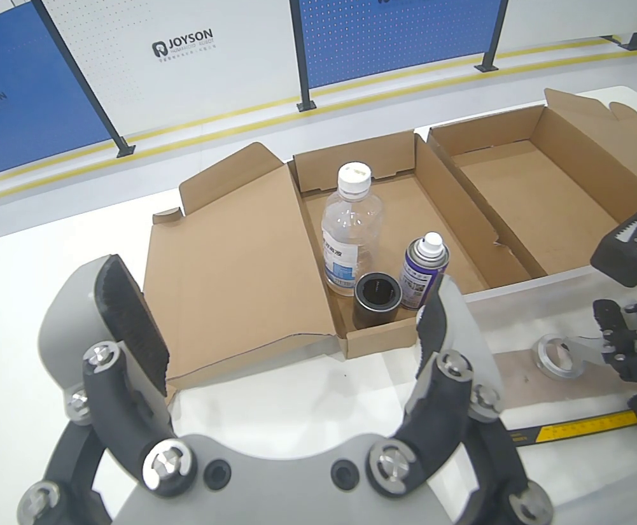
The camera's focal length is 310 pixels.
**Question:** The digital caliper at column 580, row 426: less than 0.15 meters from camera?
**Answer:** No.

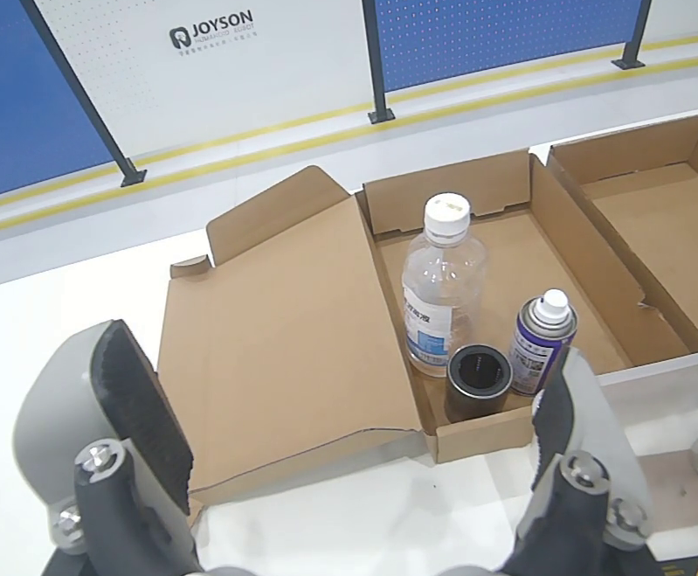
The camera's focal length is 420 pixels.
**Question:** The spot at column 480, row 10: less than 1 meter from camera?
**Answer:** No.

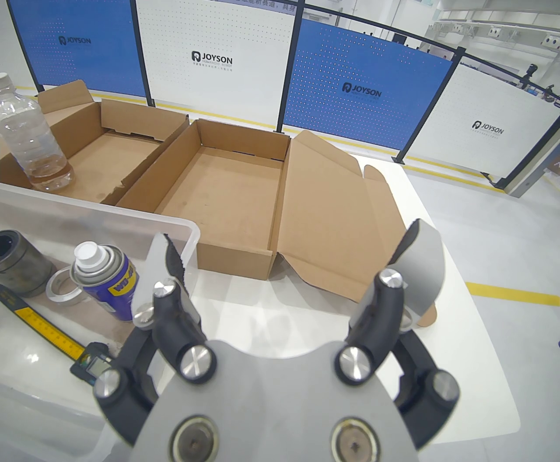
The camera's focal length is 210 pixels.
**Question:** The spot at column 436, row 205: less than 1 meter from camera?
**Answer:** No.

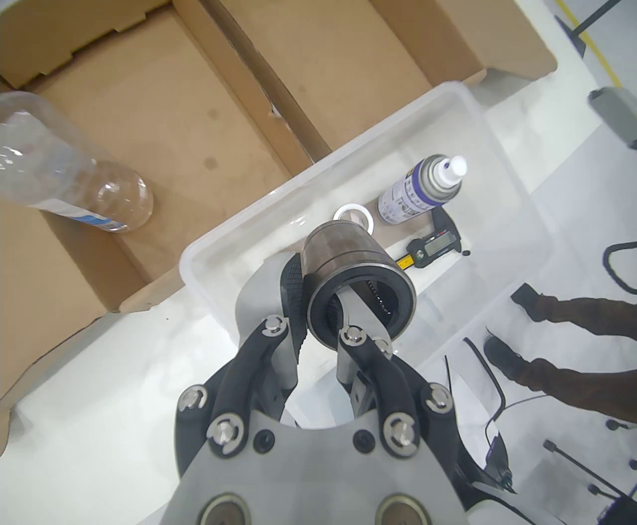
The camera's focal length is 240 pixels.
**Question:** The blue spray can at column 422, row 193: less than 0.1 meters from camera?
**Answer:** No.

